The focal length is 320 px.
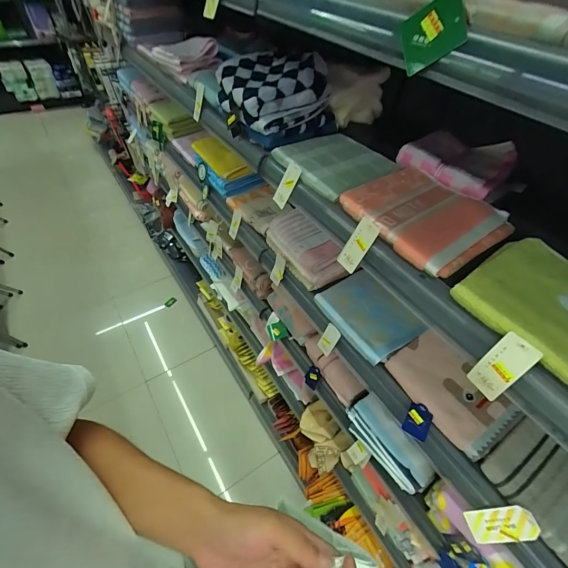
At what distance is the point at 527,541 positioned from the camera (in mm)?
419

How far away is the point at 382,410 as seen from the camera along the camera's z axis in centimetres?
67.0

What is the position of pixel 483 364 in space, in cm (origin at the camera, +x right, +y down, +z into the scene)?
(22.1, 8.9, 35.0)

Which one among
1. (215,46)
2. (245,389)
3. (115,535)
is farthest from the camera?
(245,389)

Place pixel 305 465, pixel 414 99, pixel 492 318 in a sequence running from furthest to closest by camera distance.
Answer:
pixel 305 465, pixel 414 99, pixel 492 318

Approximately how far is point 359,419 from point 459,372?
0.253 m

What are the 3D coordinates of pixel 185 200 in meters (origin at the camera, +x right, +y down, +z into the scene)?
(-0.389, -0.327, 1.245)

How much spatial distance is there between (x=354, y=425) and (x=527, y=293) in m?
0.500

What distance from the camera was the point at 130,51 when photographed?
0.955 meters

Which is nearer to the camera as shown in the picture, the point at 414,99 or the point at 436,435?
the point at 436,435

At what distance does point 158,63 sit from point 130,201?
5.840 feet

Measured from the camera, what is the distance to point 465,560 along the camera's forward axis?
0.533m

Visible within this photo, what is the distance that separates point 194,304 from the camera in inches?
71.59

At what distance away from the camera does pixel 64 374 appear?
34.4 centimetres

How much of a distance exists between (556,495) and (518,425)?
9.4 cm

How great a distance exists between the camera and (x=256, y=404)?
55.52 inches

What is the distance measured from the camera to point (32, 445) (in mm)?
253

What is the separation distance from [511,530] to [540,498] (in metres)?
0.062

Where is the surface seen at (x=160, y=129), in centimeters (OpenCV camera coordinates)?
(-43.1, -53.8, 110.3)

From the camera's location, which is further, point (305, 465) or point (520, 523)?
point (305, 465)

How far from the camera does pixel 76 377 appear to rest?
355mm

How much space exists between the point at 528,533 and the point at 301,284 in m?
0.526

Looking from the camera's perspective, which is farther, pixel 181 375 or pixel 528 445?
pixel 181 375
